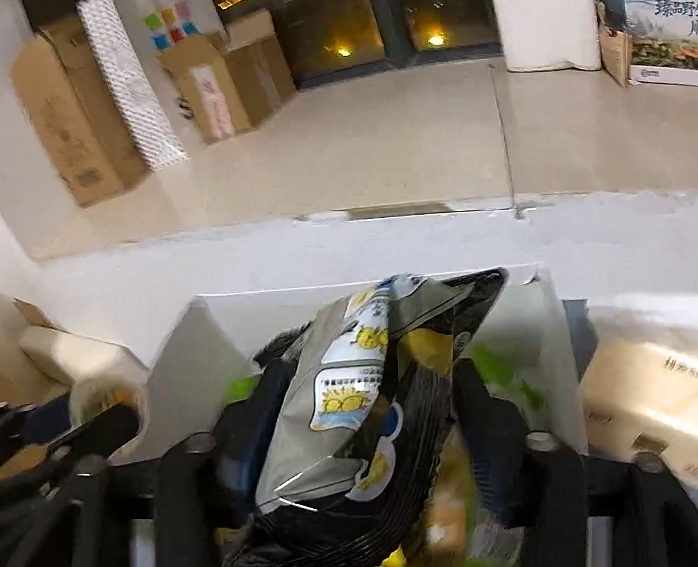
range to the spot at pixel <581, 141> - 30.7cm.
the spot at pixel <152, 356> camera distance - 71.2cm.
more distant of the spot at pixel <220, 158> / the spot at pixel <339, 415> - The spot at pixel <220, 158>.
